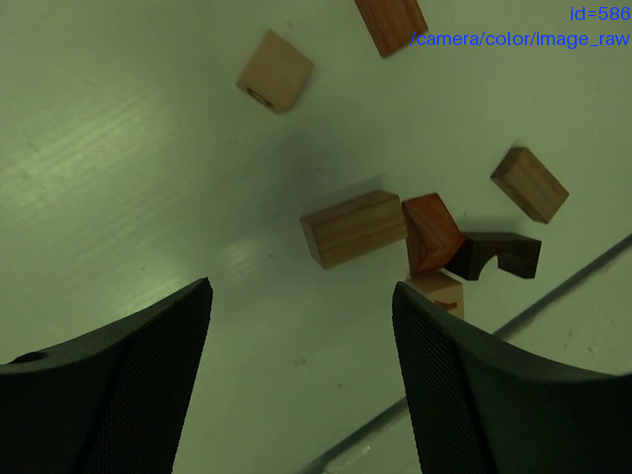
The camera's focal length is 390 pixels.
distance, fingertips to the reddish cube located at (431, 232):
14.3 centimetres
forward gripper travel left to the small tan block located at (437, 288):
6.3 centimetres
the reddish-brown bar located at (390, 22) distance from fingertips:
17.5 centimetres
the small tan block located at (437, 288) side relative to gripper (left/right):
right
